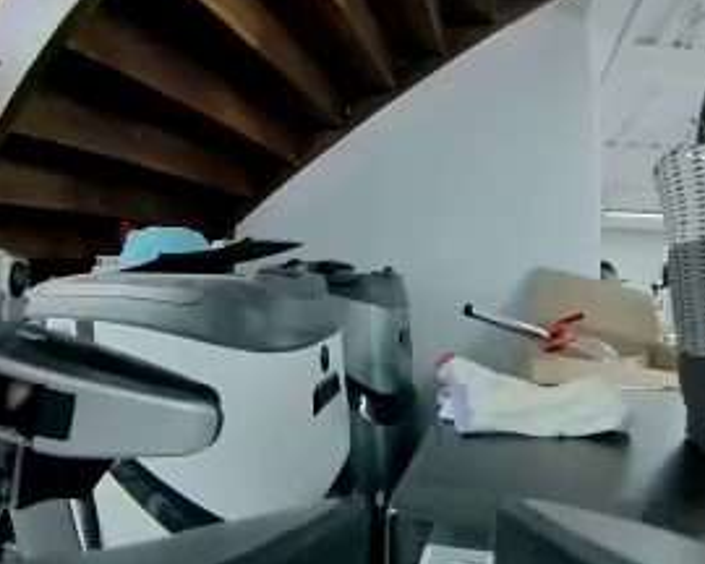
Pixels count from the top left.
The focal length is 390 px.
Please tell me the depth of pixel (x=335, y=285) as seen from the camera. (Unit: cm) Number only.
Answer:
128.0
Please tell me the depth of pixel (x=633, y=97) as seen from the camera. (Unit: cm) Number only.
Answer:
255.9
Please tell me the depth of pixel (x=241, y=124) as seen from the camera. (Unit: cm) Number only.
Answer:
148.2
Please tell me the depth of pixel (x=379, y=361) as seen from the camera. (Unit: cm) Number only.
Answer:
128.1
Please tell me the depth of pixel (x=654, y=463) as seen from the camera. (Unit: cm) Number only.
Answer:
35.9
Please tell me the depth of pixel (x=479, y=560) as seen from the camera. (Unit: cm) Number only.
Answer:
31.3
